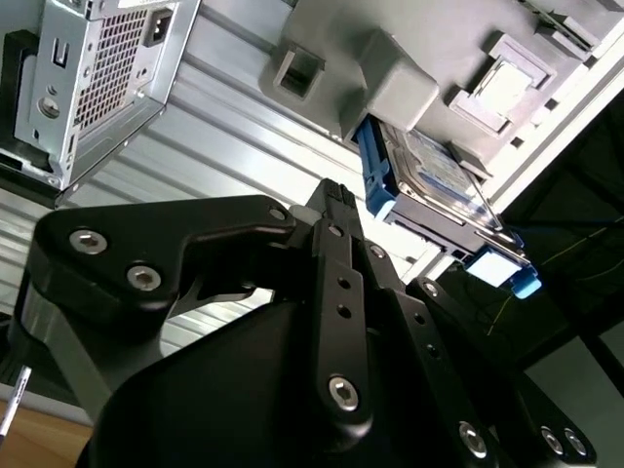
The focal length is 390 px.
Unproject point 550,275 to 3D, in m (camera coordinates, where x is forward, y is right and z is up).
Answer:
(1.436, 0.900, -0.162)

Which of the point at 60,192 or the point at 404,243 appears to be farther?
the point at 404,243

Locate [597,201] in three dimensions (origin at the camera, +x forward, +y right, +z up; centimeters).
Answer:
(124.8, 93.7, 10.1)

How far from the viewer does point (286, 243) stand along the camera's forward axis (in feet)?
0.372

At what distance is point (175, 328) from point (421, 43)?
1.412 ft

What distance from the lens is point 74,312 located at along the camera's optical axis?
0.070m

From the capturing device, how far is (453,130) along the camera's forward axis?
33.5cm

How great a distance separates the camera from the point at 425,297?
0.381 feet

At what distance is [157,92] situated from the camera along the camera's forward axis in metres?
0.321

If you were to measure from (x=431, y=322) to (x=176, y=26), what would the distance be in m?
0.293

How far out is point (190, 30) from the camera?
0.974 feet

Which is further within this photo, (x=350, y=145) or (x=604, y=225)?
(x=604, y=225)

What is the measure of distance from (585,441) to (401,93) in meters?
0.155

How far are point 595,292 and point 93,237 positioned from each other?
5.989ft

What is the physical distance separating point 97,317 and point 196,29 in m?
0.298

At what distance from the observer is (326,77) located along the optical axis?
1.040 feet

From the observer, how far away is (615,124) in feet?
3.645

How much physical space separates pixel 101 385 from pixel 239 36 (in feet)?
0.998

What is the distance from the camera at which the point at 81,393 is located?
68 mm

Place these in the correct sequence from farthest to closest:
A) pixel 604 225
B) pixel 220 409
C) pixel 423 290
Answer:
1. pixel 604 225
2. pixel 423 290
3. pixel 220 409

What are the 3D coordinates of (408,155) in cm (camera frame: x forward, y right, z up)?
(25.9, 6.5, 5.2)

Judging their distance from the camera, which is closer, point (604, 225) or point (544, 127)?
point (544, 127)

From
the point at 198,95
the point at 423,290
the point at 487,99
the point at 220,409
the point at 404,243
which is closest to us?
the point at 220,409
